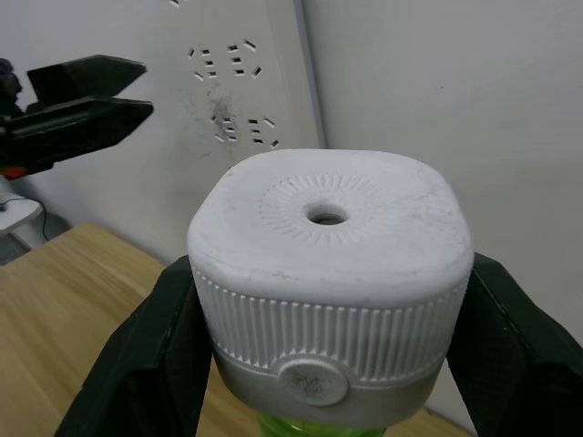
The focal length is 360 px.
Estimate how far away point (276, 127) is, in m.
0.22
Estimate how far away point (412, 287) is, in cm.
5.7
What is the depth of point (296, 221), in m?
0.07
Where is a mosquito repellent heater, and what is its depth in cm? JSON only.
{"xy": [330, 273], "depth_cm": 5.8}
